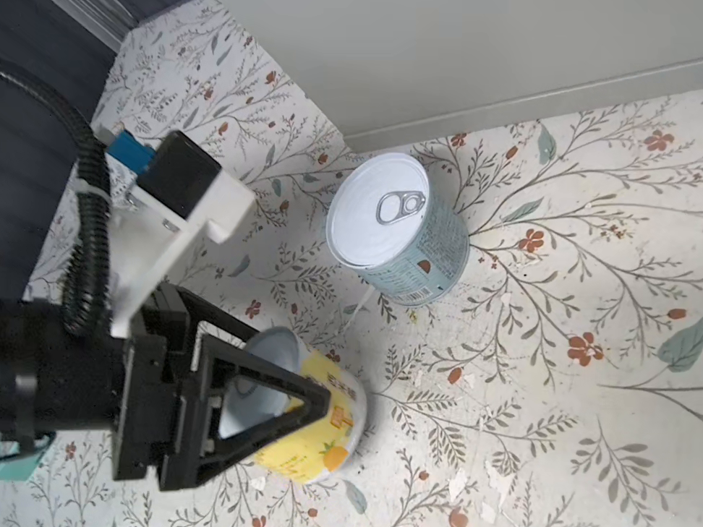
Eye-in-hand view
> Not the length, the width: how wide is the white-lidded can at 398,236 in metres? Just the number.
0.067
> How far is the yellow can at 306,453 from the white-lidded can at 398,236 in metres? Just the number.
0.129
